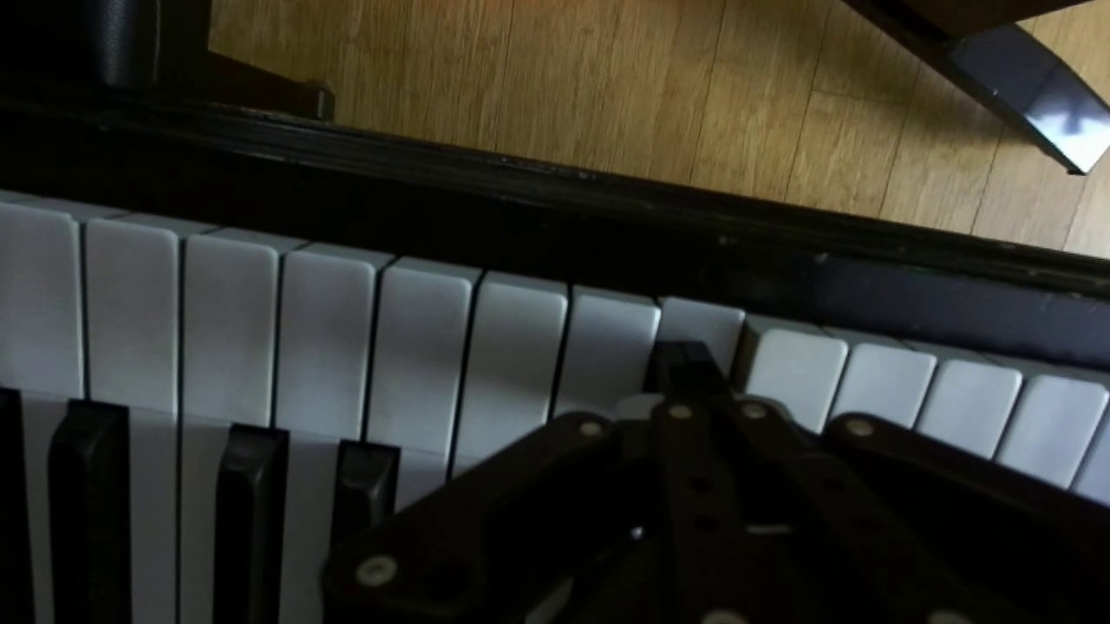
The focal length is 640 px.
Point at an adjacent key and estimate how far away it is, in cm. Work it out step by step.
Pixel: (793, 369)
Endpoints: (742, 355), (836, 386)
Size in pixels = sqrt((836 - 742)**2 + (386 - 355)**2) = 99 px
True size ~ 2.5 cm
Distance from the camera = focal length * true size / size in pixels = 640 * 2.5 / 99 = 16.2 cm
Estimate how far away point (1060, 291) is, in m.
0.176
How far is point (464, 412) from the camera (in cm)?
16.3
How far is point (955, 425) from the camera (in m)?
0.165
